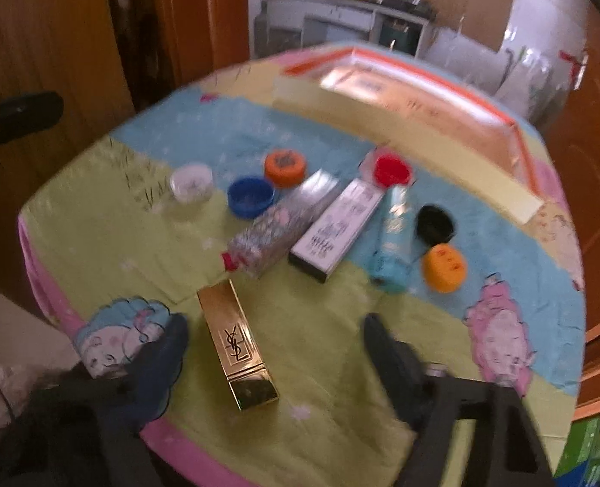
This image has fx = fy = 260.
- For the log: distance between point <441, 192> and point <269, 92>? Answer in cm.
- ~21.1 cm
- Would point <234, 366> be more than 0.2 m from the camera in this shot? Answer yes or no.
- no
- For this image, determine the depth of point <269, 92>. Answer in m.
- ~0.265 m
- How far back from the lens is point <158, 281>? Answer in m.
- ~0.131 m
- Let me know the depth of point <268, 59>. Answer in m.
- ~0.346 m
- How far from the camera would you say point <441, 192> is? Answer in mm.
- ~193 mm
